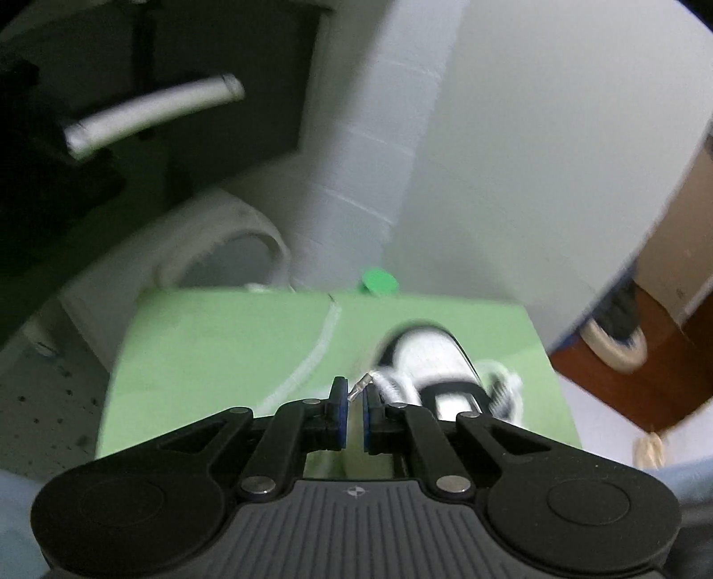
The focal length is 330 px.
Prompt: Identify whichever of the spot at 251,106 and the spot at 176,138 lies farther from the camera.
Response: The spot at 251,106.

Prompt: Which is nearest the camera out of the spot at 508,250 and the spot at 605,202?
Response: The spot at 605,202.

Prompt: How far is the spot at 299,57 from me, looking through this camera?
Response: Around 11.0 inches.

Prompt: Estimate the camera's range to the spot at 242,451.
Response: Around 3.3 inches.

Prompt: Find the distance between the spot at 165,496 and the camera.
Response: Around 1.8 inches.

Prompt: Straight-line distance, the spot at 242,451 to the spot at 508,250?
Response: Around 14.4 inches.

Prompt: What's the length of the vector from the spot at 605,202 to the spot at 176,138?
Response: Around 16.4 inches.

